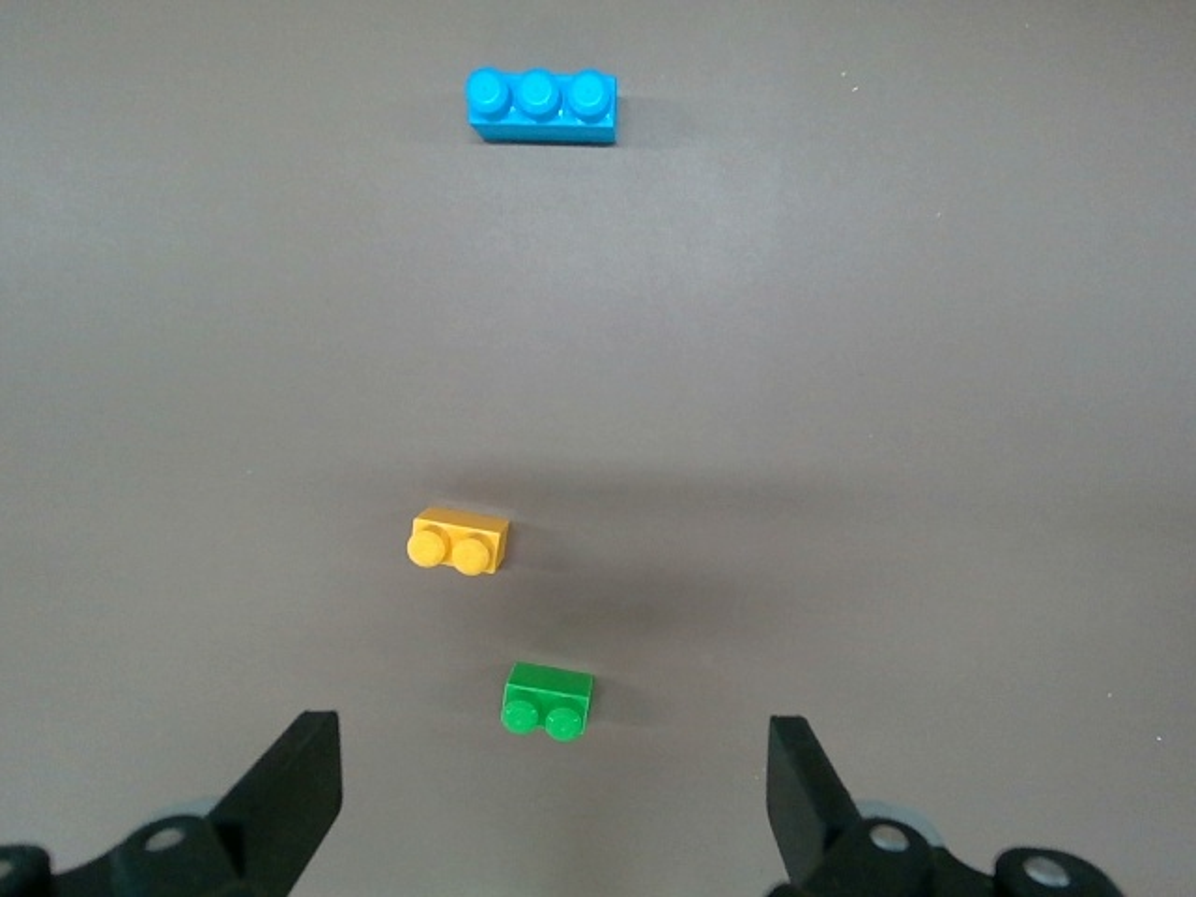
Operator: Considering the location of the yellow block @ [458, 542], what displacement along the camera's left/right, up/down and forward/back would the blue three-stud brick @ [544, 105] need to reach it? (Unit: centimetres) Count right and up and forward as positive. Format: JSON
Robot: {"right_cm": -6.4, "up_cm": -27.9, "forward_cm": 5.7}
Operator: For grasp planning: is the width of the green two-stud brick @ [552, 701] less than 12 cm? Format: JSON
Robot: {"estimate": true}
Operator: Looking at the frame, which way is the green two-stud brick @ [552, 701] from the blue three-stud brick @ [544, 105], up or down? Format: JSON
Robot: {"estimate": "down"}
